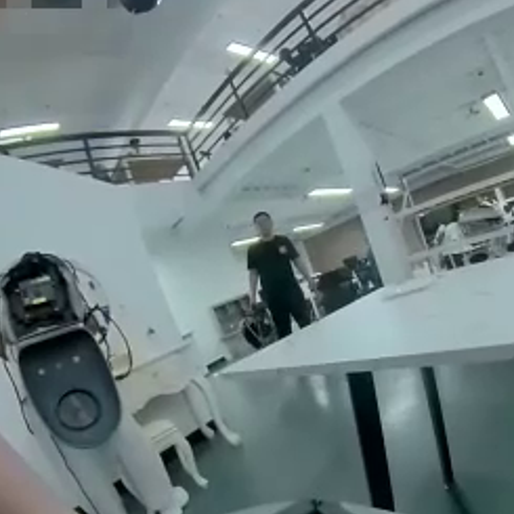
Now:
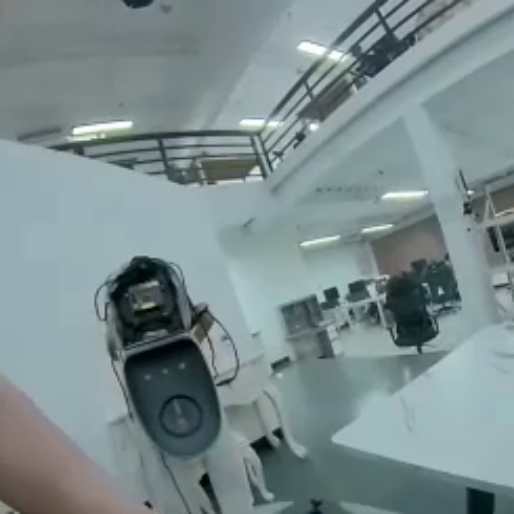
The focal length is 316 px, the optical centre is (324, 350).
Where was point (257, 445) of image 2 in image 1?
[191, 438]
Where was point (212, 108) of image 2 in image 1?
[140, 108]
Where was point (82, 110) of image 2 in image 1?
[9, 112]
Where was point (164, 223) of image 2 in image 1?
[91, 223]
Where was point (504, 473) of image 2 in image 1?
[343, 356]
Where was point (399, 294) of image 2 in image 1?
[328, 288]
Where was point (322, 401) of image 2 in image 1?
[256, 394]
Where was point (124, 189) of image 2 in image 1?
[52, 190]
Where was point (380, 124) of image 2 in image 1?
[302, 121]
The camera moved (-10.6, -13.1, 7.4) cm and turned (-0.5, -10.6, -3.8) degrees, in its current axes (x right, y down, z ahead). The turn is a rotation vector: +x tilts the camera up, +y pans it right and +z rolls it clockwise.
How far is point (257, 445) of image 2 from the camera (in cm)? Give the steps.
In image 1: (191, 438)
Lens distortion: too large to triangulate
Depth by eye ≈ 248.3 cm
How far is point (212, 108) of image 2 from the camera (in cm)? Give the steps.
In image 1: (140, 108)
Lens distortion: too large to triangulate
Depth by eye ≈ 481.7 cm
